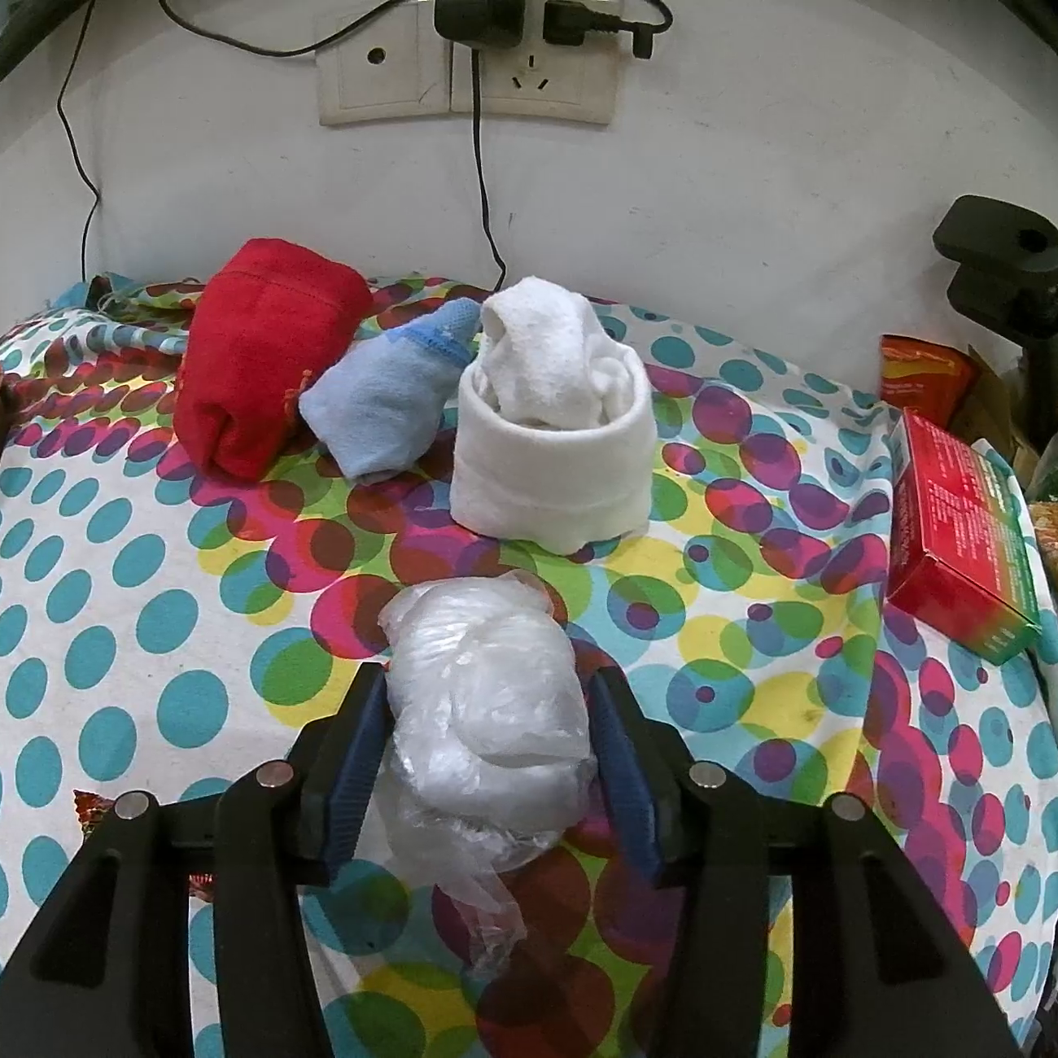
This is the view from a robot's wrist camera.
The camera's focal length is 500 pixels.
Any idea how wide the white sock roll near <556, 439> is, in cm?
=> Maybe 5 centimeters.
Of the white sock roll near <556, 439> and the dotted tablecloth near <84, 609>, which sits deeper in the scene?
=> I think the dotted tablecloth.
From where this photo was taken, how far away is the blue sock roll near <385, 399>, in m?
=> Its depth is about 0.15 meters.
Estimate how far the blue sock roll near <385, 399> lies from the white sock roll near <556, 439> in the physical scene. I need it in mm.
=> It comes to 59 millimeters.
